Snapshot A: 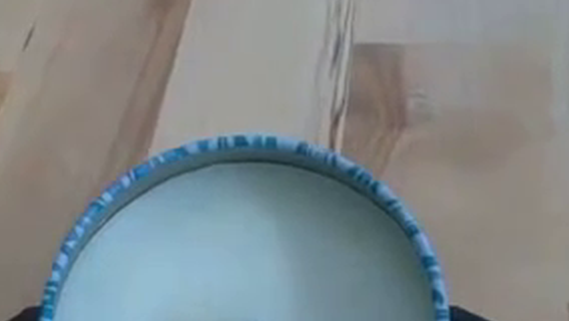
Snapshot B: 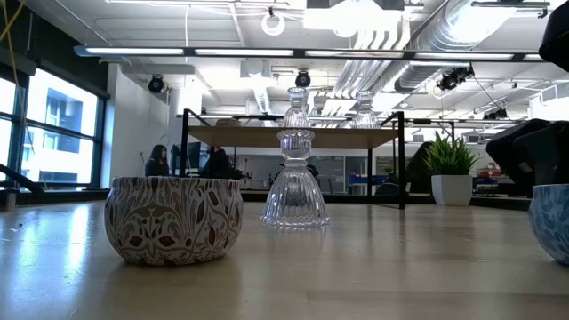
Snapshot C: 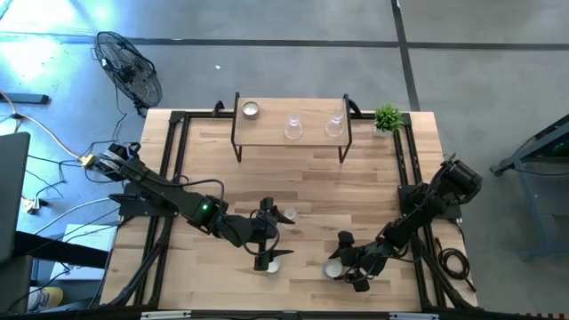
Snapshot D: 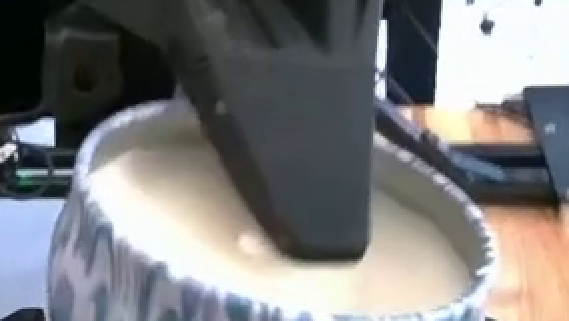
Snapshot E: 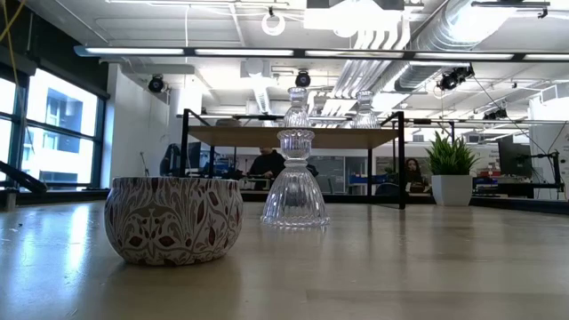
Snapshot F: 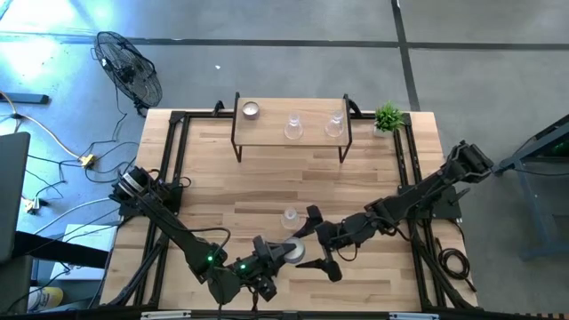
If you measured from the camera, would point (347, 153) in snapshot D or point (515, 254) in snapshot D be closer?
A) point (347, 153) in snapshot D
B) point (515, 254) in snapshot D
A
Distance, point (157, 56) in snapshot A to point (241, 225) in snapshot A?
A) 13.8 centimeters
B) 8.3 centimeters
B
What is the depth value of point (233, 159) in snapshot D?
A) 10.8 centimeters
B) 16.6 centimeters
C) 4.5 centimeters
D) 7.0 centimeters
A
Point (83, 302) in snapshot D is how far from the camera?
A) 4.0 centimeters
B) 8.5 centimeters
B
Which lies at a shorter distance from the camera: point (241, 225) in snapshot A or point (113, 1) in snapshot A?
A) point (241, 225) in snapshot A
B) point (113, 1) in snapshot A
A
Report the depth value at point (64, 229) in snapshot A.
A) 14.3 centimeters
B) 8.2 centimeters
A
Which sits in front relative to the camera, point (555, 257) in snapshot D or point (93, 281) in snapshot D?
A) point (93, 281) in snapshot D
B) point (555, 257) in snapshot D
A
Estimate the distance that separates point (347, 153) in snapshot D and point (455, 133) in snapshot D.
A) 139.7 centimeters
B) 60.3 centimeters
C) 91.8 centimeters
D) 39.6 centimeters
B
